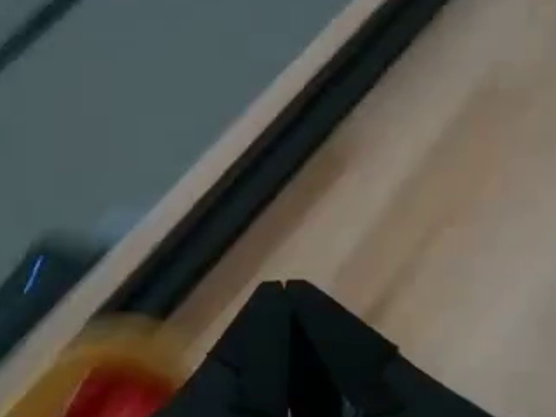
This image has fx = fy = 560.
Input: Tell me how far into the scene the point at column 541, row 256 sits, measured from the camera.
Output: About 25 cm
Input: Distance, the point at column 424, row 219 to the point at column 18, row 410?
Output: About 18 cm
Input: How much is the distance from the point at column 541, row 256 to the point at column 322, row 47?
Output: About 14 cm
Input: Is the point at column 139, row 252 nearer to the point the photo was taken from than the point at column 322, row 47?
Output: Yes
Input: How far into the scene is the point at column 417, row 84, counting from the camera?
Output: About 28 cm
